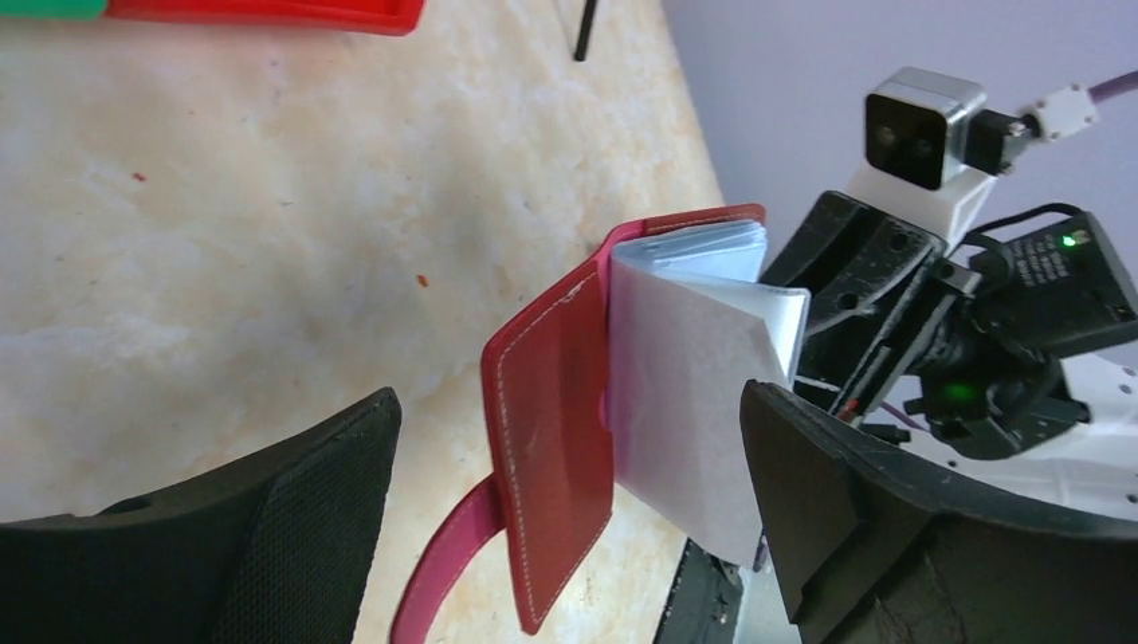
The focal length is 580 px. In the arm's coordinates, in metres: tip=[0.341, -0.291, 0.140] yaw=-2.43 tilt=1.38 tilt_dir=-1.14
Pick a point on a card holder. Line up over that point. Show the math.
Card holder: at (542, 497)
Spot straight below the gripper: (534, 404)
Error right in the image ≈ 0.017 m
Error up in the image ≈ -0.023 m
Image right, in the arm's axes = (cos(yaw), sin(yaw)) = (cos(-2.43), sin(-2.43)) = (-0.757, -0.653)
Image up, in the arm's axes = (-sin(yaw), cos(yaw)) = (0.653, -0.757)
Move = error right × image right + error up × image up = 0.017 × (-0.757, -0.653) + (-0.023) × (0.653, -0.757) = (-0.028, 0.006) m
New position = tip + move = (0.341, -0.291) + (-0.028, 0.006) = (0.313, -0.285) m
Distance to move = √((-0.028)² + 0.006²) = 0.029 m
Lined up already (within 0.02 m)? 0.029 ≥ 0.02, so no
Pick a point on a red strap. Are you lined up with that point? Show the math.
Red strap: at (475, 522)
Spot straight below the gripper: (534, 404)
Error right in the image ≈ -0.003 m
Error up in the image ≈ -0.031 m
Image right, in the arm's axes = (cos(yaw), sin(yaw)) = (cos(-2.43), sin(-2.43)) = (-0.757, -0.653)
Image up, in the arm's axes = (-sin(yaw), cos(yaw)) = (0.653, -0.757)
Move = error right × image right + error up × image up = -0.003 × (-0.757, -0.653) + (-0.031) × (0.653, -0.757) = (-0.018, 0.025) m
New position = tip + move = (0.341, -0.291) + (-0.018, 0.025) = (0.323, -0.266) m
Distance to move = √((-0.018)² + 0.025²) = 0.031 m
Lined up (within 0.02 m)? 0.031 ≥ 0.02, so no
